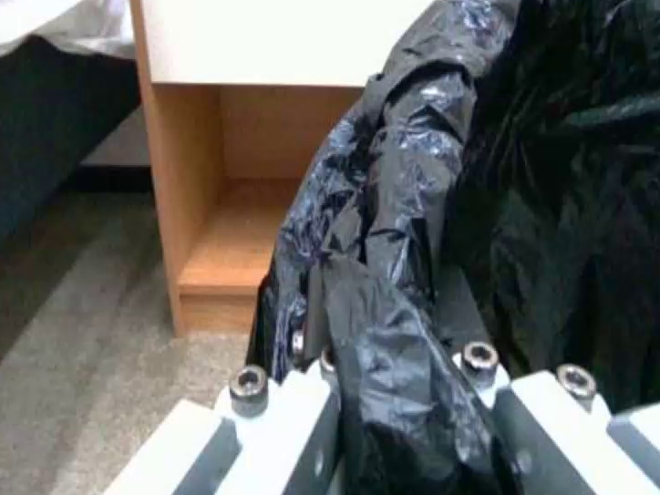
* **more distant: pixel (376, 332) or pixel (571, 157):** Pixel (571, 157).
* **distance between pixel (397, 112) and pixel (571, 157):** 96 mm.
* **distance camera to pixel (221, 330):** 655 mm.
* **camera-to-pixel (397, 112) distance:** 125 mm.
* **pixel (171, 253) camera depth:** 605 mm.
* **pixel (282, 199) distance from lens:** 819 mm.
